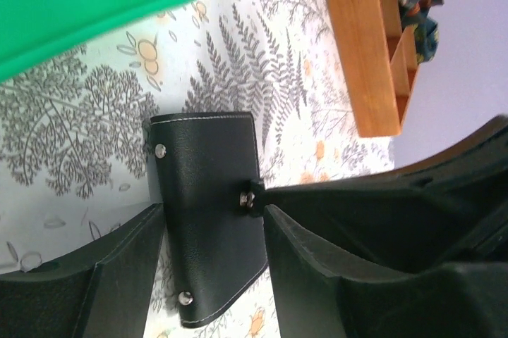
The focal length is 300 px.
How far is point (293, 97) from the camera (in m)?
0.262
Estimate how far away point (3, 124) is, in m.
0.103
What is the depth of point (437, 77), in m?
0.549
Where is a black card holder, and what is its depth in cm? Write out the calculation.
Pixel: (202, 142)
Endpoints: (199, 113), (225, 311)
Size in pixels = √((225 - 199)² + (311 - 113)²) = 200 px
Physical size ≈ 10.7 cm
Depth = focal length · physical size / size in pixels = 300 · 10.7 / 200 = 16.1 cm
